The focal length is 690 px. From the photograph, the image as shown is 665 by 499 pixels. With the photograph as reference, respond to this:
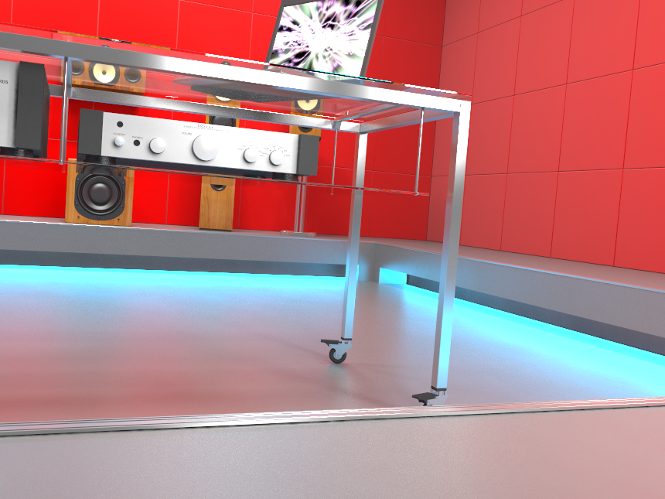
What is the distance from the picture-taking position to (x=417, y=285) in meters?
4.21

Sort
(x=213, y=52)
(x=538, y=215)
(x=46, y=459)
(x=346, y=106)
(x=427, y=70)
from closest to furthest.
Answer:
(x=46, y=459) < (x=346, y=106) < (x=538, y=215) < (x=213, y=52) < (x=427, y=70)

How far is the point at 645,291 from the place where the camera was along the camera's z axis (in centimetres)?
230

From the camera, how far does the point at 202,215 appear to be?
4.23 metres

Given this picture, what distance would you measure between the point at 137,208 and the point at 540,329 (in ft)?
9.29

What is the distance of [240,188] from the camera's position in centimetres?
482

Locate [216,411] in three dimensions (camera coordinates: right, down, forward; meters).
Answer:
(-0.24, 0.33, 1.41)

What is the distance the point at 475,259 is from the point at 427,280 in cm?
85

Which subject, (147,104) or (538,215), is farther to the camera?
(538,215)

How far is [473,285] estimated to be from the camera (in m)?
3.27

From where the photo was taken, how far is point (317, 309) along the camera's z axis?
2.97 metres

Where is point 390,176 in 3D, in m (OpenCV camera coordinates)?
(0.44, -0.55, 5.22)

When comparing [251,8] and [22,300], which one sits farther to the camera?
[251,8]

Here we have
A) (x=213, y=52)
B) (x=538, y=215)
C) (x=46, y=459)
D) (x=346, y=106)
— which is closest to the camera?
(x=46, y=459)

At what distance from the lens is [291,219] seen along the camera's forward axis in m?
4.97

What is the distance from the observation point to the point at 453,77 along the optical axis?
511 cm

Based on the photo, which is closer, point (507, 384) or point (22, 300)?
point (507, 384)

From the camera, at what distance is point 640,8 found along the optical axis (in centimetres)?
343

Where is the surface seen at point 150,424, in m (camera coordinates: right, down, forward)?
(-0.14, 0.14, 0.54)

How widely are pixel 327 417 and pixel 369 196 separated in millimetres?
4623

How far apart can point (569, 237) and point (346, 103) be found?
8.46ft

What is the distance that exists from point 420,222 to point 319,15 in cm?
373

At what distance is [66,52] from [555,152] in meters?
3.34
